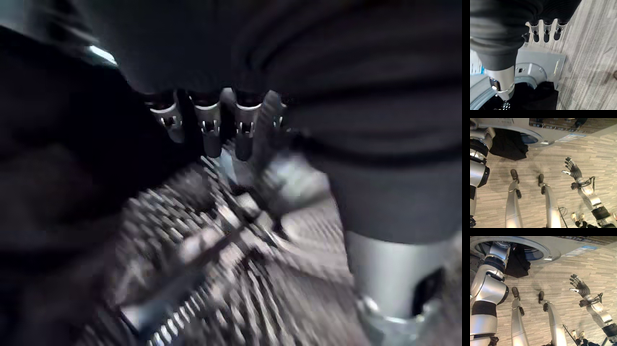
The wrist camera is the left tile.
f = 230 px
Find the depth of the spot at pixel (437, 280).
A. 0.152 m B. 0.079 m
B
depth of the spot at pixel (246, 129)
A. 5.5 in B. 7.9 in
A
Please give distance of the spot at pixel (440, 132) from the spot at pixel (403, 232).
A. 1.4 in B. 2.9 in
A
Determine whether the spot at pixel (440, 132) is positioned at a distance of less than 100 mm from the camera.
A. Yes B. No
A
